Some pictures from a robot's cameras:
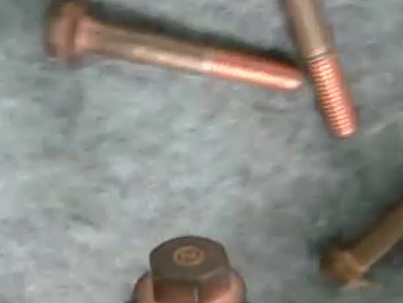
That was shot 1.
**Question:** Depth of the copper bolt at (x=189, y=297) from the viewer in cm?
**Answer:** 10.7 cm

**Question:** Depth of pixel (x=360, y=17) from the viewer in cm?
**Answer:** 18.0 cm

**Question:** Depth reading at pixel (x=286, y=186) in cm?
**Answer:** 19.6 cm

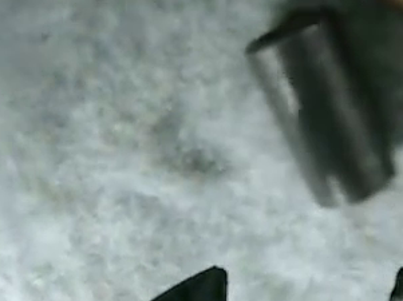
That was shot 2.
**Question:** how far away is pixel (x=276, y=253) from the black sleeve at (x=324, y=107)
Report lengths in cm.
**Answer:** 4.8 cm

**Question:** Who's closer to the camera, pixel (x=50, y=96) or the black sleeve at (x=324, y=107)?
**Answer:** the black sleeve at (x=324, y=107)

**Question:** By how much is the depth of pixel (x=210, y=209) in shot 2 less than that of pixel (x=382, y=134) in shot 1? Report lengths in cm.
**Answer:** 4.8 cm

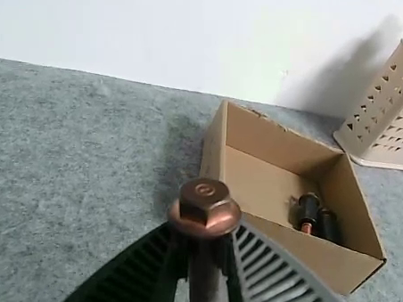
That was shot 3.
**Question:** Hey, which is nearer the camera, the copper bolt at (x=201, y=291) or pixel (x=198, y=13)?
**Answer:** the copper bolt at (x=201, y=291)

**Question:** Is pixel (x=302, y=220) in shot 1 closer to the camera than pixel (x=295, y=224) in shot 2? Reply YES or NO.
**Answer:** NO

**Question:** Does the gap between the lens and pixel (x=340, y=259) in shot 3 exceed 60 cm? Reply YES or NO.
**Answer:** NO

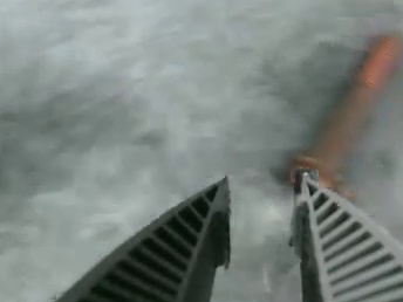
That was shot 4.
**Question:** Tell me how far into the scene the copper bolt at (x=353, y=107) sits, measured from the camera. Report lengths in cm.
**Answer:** 19.2 cm

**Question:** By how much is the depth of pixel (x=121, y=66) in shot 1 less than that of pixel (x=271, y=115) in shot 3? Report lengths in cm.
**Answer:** 35.9 cm

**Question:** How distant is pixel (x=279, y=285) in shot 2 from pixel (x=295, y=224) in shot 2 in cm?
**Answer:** 1.9 cm

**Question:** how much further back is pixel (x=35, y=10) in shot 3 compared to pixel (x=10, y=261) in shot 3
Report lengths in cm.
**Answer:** 13.5 cm

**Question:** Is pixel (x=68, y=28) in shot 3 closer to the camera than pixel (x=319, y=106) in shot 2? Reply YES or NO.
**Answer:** NO

